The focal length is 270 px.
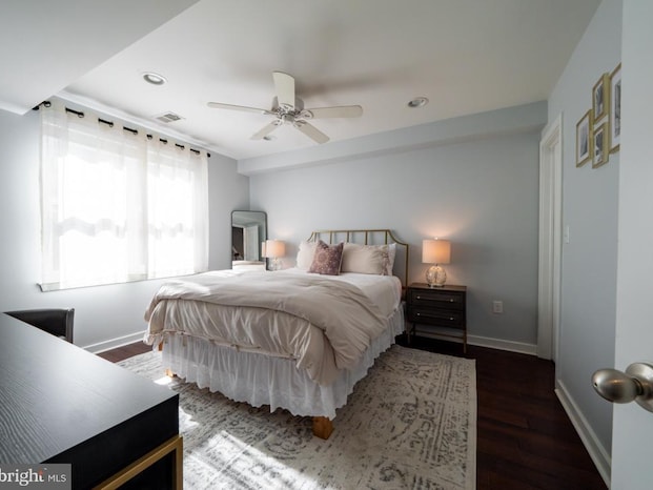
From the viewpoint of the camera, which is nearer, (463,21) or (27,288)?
(463,21)

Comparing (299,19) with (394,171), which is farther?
(394,171)

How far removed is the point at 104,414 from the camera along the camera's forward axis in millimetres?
462

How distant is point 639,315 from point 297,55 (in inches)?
92.4

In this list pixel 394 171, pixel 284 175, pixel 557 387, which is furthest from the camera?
pixel 284 175

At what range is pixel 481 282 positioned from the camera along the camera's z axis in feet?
10.3

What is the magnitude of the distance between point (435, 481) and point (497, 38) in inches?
108

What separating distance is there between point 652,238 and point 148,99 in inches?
139

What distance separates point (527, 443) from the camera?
1601mm

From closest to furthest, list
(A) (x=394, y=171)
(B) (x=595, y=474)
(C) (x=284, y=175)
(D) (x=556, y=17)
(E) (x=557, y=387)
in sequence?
(B) (x=595, y=474) < (D) (x=556, y=17) < (E) (x=557, y=387) < (A) (x=394, y=171) < (C) (x=284, y=175)

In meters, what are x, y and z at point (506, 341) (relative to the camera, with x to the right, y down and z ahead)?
(2.01, 1.08, 2.99)

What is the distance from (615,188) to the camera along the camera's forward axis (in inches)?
53.1

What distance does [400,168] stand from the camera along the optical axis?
11.8 ft

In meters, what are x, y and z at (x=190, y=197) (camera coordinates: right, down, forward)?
(-1.90, -0.67, 3.78)

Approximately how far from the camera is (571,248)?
192 cm

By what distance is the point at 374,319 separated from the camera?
6.99 feet

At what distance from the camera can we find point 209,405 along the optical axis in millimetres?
1975

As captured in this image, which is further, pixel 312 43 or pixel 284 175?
pixel 284 175

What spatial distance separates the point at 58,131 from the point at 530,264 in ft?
16.2

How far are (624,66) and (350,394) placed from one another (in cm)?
223

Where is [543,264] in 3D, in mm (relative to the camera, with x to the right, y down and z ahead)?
(2241, 203, 2769)

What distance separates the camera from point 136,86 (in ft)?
8.13

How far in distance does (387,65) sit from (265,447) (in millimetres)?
2821
